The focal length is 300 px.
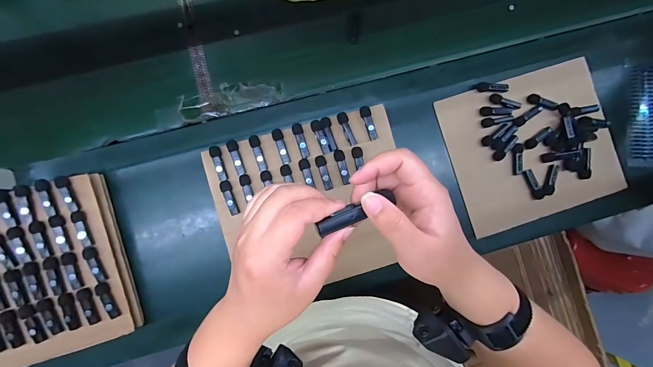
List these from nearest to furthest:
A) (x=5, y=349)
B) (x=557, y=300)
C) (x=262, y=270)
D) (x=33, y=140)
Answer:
(x=262, y=270), (x=5, y=349), (x=33, y=140), (x=557, y=300)

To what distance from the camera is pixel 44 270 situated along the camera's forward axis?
0.52 meters

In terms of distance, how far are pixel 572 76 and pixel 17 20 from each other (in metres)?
1.21

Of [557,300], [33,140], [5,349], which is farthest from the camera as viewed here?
[557,300]

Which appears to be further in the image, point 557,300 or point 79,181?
point 557,300

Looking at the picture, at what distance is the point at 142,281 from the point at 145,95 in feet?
1.28

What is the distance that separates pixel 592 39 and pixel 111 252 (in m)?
1.06

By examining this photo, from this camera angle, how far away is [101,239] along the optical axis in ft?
1.78

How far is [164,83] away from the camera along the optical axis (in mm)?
668

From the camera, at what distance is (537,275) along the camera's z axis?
0.77 meters

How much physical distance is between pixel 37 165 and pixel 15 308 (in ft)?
0.82

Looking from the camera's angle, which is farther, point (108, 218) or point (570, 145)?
point (570, 145)

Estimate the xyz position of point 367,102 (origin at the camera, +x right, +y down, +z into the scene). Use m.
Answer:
(0.084, -0.165, 0.621)

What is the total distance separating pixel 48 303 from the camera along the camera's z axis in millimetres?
529

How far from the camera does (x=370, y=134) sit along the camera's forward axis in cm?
56.5

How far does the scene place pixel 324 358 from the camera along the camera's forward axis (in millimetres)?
318

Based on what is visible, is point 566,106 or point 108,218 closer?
point 108,218

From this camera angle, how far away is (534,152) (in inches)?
24.67

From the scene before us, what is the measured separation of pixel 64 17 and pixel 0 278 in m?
0.55

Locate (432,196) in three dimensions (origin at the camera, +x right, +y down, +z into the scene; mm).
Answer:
(76, 9, 217)

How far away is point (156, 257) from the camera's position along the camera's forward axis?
1.953ft

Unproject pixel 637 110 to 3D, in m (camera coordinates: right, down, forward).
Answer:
(0.701, -0.165, 0.684)

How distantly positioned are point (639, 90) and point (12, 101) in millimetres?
1365
